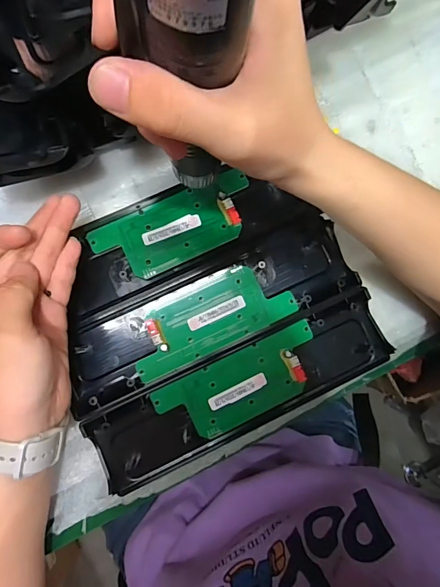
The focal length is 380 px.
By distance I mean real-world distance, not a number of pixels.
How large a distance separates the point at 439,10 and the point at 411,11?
0.031 m

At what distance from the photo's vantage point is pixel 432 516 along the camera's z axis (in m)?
0.231

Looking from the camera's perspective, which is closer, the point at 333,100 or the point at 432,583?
the point at 432,583

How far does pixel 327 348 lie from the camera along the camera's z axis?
0.321 metres

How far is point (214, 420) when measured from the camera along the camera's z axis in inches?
11.87

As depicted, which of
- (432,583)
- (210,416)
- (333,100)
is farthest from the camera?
(333,100)

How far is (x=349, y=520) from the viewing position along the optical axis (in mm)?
248

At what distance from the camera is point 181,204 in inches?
12.41

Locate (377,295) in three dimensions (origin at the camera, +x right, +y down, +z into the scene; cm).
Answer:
(13.6, 0.2, 33.0)

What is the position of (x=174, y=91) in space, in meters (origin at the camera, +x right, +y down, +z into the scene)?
(-0.015, -0.066, 0.126)

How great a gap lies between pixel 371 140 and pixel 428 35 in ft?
0.361

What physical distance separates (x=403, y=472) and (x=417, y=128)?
42.08 inches

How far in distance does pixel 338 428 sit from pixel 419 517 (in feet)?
0.923

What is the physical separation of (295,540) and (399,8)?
0.451 m

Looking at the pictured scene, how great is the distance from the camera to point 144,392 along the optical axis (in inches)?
11.60

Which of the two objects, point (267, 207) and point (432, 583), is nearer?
point (432, 583)

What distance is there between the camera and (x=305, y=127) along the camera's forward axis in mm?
167

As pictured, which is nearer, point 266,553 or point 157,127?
point 157,127

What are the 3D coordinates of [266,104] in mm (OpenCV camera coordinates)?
(17, -70, 142)

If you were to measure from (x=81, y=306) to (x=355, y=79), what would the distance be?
315 millimetres

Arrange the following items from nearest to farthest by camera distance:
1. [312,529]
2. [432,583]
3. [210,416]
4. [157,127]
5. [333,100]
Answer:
[157,127] < [432,583] < [312,529] < [210,416] < [333,100]

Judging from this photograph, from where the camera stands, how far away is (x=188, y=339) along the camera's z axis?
306 mm

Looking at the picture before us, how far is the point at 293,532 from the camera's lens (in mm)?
268
